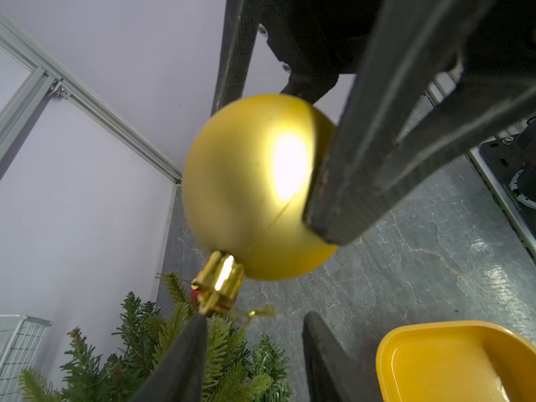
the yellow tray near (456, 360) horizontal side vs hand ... right
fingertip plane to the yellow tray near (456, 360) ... 11 cm
